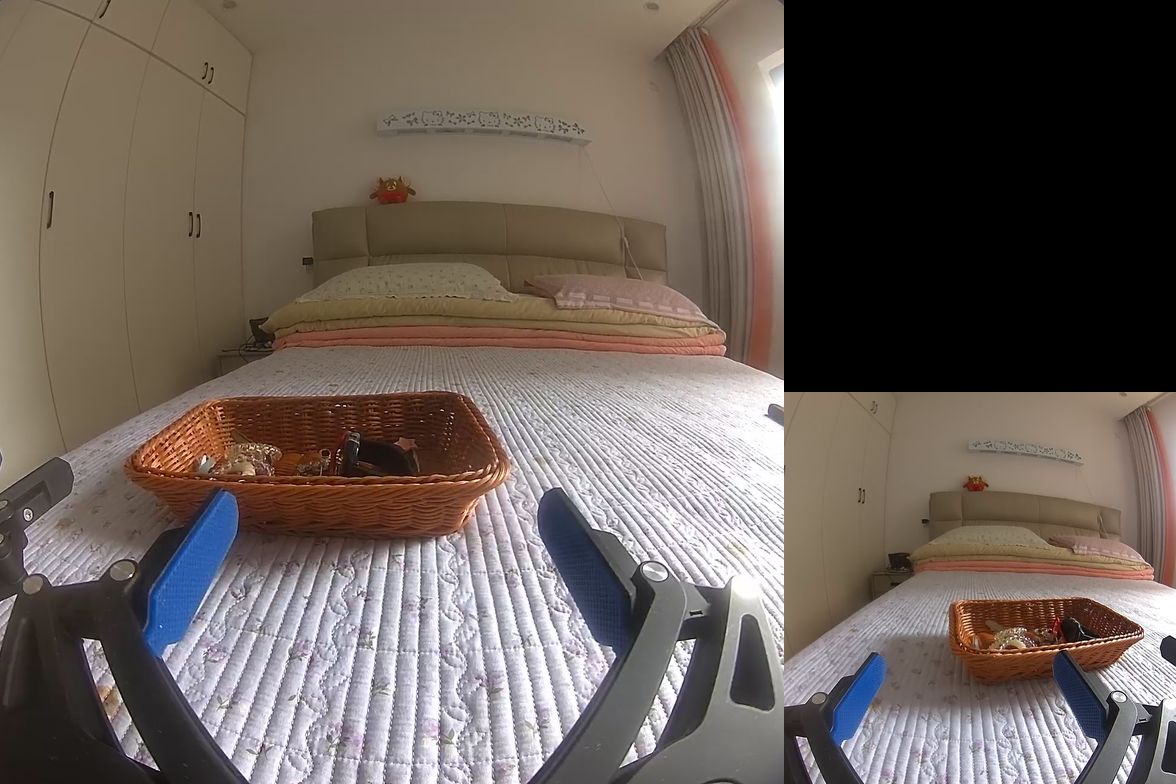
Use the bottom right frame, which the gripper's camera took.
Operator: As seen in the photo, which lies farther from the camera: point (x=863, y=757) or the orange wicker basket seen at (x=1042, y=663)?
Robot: orange wicker basket seen at (x=1042, y=663)
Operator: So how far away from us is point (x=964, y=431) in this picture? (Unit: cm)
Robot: 167.2
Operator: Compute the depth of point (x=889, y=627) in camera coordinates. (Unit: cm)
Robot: 38.7
